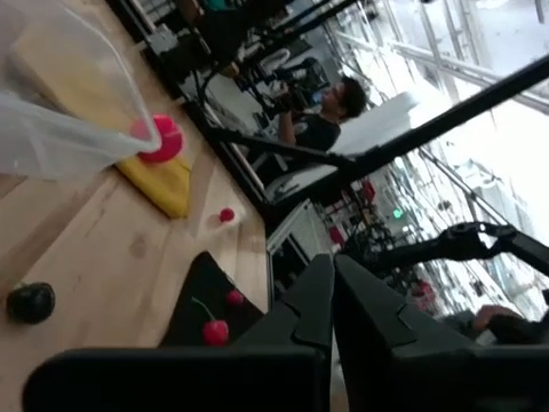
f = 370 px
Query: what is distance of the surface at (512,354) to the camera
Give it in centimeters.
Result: 3.3 centimeters.
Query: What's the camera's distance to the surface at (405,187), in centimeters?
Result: 424.5 centimeters.
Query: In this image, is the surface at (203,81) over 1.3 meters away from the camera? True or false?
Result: False.
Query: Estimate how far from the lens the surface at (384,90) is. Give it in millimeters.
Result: 4207 millimeters.
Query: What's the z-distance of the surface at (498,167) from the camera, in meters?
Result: 3.732 meters.
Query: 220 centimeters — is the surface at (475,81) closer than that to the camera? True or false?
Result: False.
